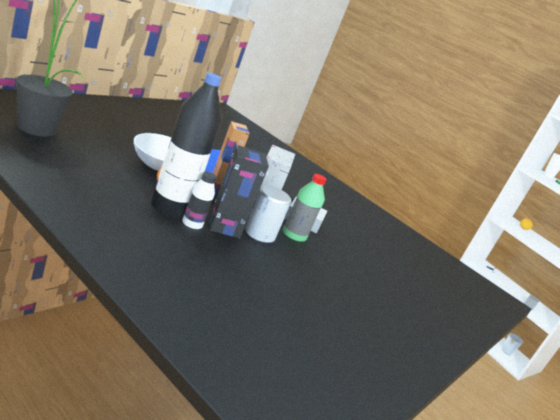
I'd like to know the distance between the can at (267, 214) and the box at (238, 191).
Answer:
~0.1 m
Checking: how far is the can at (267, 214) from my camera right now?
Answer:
~1.2 m
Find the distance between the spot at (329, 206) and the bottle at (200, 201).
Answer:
~0.5 m
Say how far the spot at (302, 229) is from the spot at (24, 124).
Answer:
~0.7 m
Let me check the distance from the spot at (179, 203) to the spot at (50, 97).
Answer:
~0.4 m
